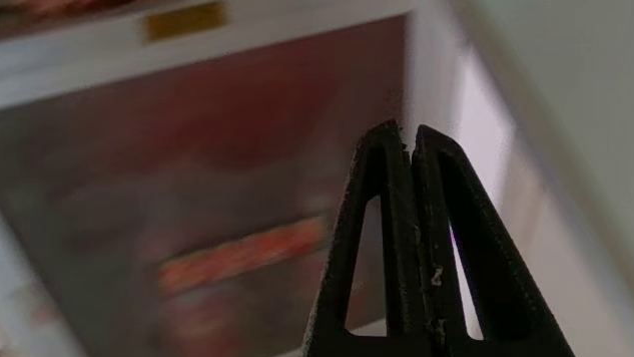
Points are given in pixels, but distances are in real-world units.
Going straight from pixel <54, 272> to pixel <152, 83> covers 0.327 metres.
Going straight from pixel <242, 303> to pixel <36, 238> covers 0.361 metres.
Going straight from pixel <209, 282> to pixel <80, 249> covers 0.215 metres.
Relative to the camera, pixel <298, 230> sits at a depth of 1.028 metres.
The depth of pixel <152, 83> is 0.772 metres.
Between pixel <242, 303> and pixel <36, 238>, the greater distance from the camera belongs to pixel <242, 303>.
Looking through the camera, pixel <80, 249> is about 0.904 metres away.
